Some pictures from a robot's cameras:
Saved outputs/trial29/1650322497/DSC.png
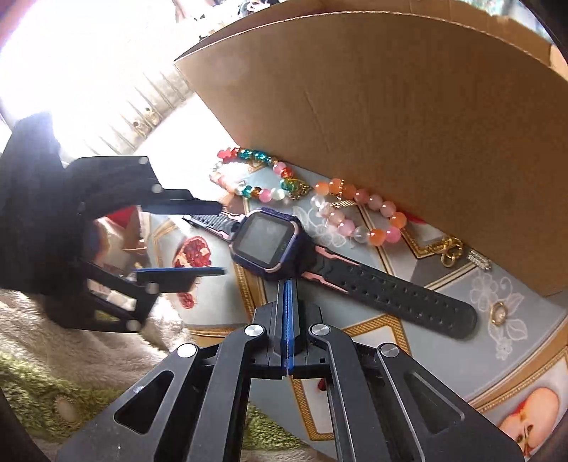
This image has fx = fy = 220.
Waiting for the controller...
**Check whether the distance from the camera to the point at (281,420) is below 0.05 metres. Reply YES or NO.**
NO.

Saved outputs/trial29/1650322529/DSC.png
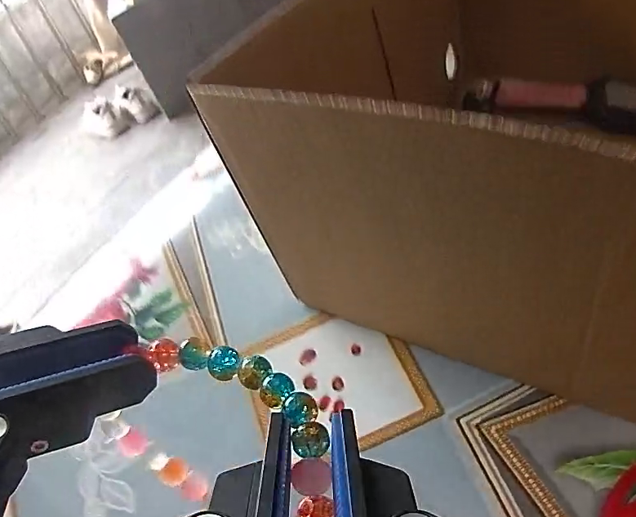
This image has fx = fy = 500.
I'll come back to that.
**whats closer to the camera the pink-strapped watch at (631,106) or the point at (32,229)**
pink-strapped watch at (631,106)

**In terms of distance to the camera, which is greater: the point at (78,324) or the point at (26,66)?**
point at (26,66)

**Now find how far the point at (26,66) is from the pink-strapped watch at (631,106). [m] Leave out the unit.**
2.417

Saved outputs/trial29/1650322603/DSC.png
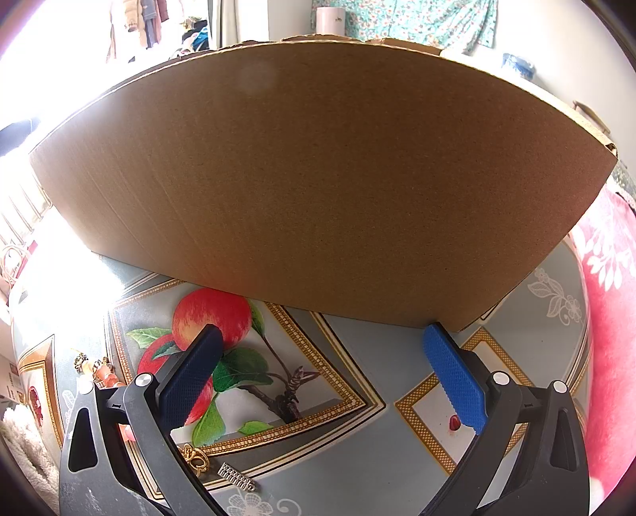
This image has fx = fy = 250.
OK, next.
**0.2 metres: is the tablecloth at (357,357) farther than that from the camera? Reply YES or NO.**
NO.

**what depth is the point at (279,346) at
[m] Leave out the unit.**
0.111

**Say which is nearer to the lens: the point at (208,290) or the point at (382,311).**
point at (382,311)

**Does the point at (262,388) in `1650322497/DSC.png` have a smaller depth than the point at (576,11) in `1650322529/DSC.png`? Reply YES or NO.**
YES.

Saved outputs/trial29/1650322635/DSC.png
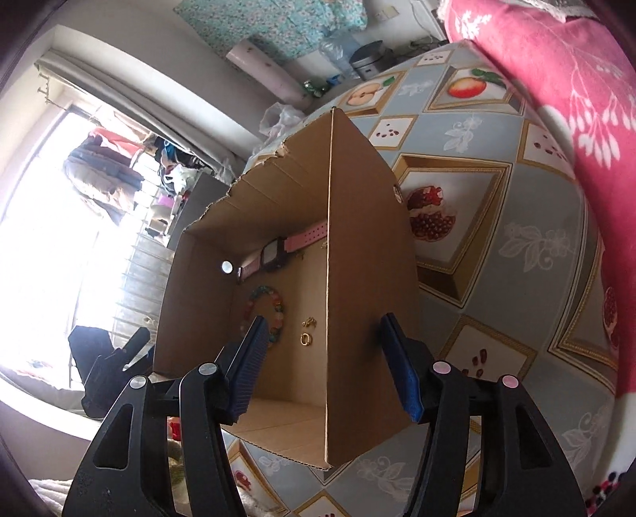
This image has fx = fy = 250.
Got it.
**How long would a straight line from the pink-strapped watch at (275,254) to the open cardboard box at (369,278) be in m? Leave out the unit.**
0.202

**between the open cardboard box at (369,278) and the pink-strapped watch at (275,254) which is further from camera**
pink-strapped watch

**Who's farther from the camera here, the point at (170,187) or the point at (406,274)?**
point at (170,187)

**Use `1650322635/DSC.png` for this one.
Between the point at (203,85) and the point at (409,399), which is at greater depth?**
point at (203,85)

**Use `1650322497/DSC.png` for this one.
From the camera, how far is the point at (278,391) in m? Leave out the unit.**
0.106

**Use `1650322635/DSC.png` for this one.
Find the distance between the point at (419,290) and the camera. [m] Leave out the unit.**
0.189

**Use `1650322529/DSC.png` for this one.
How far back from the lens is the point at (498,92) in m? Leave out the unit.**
0.257

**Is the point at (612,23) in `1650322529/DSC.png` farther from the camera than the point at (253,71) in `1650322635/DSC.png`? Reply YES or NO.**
NO.

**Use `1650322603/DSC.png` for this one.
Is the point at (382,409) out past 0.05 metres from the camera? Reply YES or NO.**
YES.

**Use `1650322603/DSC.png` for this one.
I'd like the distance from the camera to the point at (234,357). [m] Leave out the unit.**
0.106

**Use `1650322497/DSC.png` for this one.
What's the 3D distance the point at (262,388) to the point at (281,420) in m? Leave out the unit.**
0.025

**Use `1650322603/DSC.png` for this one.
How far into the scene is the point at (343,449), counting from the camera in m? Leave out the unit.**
0.082

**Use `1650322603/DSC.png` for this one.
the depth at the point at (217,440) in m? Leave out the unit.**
0.081

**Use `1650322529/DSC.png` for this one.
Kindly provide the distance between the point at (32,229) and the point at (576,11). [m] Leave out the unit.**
1.534

